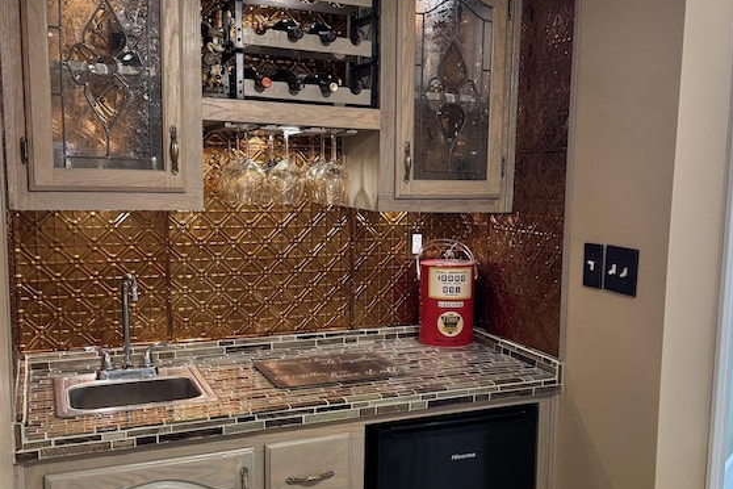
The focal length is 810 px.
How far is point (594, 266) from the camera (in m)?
2.484
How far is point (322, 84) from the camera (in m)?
2.555
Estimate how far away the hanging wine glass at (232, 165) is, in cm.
262.8
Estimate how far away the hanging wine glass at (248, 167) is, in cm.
259.7
